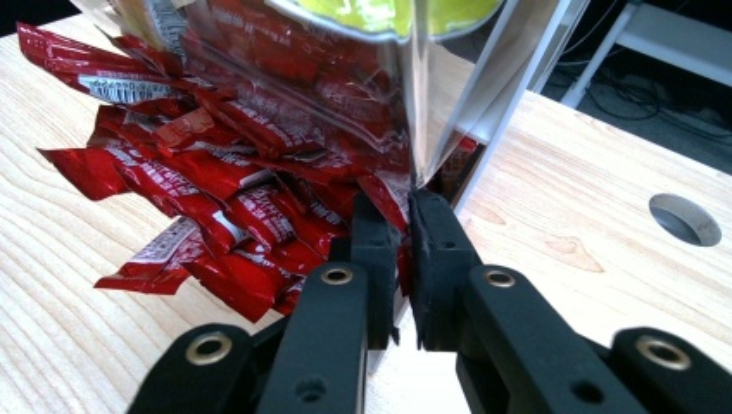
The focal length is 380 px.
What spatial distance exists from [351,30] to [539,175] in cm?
28.1

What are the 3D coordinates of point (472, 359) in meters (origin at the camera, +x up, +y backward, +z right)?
(-0.030, -0.073, 0.021)

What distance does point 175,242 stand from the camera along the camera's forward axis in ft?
0.38

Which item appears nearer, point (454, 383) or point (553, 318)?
point (553, 318)

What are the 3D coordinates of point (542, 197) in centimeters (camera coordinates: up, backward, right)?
(0.7, -27.5, 13.1)

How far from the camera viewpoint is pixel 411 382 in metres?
0.18

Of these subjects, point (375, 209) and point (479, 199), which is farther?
point (479, 199)

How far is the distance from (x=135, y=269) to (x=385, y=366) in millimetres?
125

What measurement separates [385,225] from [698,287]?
264mm

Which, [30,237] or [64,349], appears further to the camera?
[30,237]

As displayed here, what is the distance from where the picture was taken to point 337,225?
117 mm

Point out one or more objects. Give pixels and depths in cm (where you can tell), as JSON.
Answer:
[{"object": "clear plastic panel", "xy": [346, 69]}, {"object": "red packets", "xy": [214, 199], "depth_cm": 12.0}]

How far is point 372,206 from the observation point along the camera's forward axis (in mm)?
94

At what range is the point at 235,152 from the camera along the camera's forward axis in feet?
0.41

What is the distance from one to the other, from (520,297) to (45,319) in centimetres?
22.2

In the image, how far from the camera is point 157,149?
5.19 inches

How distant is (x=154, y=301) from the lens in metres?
0.20

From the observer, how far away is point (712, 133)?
154.3 centimetres
